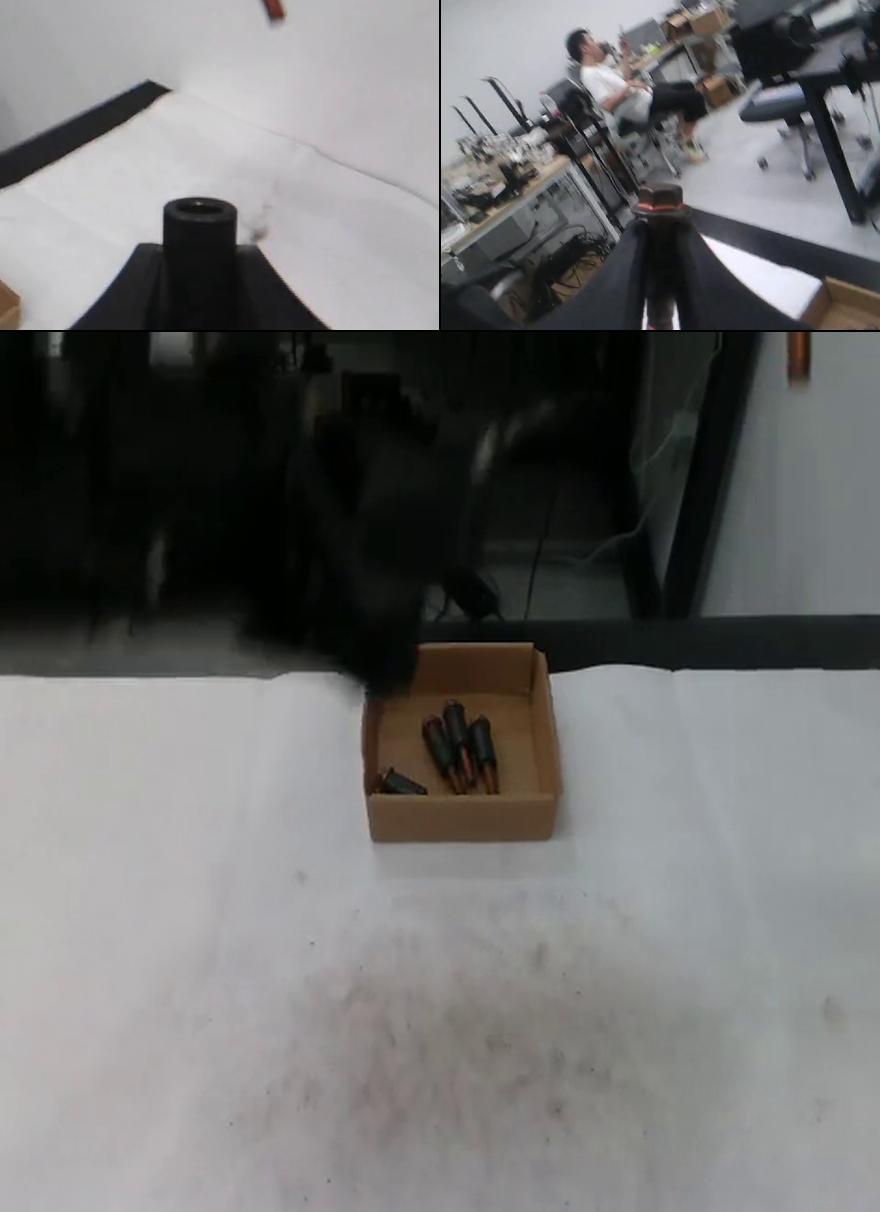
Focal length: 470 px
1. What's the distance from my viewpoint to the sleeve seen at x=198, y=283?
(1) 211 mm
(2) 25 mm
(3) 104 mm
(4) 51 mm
3
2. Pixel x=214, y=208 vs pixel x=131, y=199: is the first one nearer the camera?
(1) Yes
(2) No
1
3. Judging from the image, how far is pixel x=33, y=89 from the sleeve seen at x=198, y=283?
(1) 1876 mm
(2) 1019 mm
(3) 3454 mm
2
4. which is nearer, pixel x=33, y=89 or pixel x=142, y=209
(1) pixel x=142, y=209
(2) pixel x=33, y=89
1
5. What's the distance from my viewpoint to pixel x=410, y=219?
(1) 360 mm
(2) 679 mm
2
